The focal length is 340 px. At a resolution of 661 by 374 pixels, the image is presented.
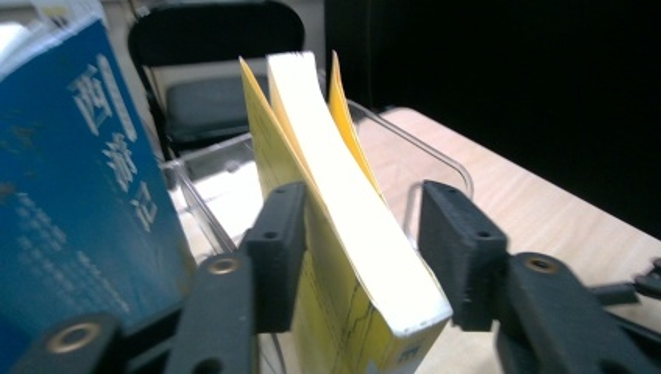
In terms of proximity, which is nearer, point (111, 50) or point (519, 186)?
point (111, 50)

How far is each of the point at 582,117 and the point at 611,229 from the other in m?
0.516

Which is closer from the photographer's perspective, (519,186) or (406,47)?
(519,186)

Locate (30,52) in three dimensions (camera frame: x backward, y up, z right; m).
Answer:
(-0.118, 0.047, -0.105)

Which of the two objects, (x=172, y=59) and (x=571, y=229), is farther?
(x=172, y=59)

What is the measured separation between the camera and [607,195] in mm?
793

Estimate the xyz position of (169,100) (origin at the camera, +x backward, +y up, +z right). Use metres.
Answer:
(-1.125, 0.290, -0.541)

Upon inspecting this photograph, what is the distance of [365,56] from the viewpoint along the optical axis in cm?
149.3

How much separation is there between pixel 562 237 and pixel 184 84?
4.034 ft

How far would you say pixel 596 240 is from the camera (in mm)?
389

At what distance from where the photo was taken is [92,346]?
0.052 meters

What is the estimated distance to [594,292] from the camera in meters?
0.305

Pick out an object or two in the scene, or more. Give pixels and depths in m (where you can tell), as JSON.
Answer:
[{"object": "yellow paperback", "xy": [343, 257]}, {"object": "blue book", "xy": [78, 211], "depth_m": 0.131}]

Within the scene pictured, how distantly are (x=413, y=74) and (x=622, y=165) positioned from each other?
0.796 meters

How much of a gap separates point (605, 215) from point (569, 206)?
4.1 centimetres

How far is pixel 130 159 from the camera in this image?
0.597 feet

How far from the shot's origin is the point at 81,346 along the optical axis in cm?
5.2

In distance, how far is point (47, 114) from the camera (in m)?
0.121
